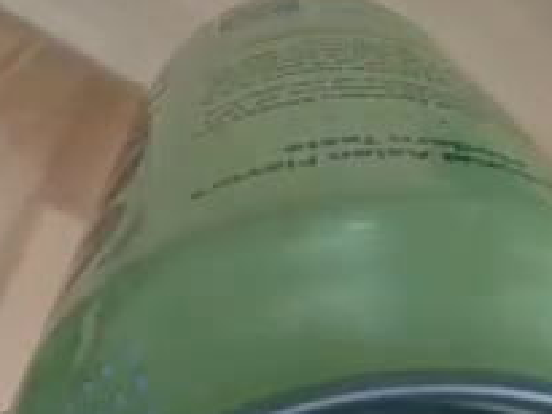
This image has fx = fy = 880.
Which is the more faraway one, pixel 496,146 or pixel 82,208? Answer: pixel 82,208
Please tell me the depth of pixel 281,133 as seen from the camera. Answer in centimetres. Roughly is fine. Just the number. Answer: 8
Distance of pixel 405,221 from the lens in centimetres? Roughly is fine. Just the number. Answer: 6
How far from pixel 405,221 is pixel 195,348 in centimetres? Roughly is fine. Just the number. Answer: 2
How far back from the lens is pixel 195,348 in centimetres? Roughly is fine. Just the number. Answer: 6
Could you estimate how far pixel 173,197 is from the camera in centimetres? Roughly is fine. Just the number. Answer: 7
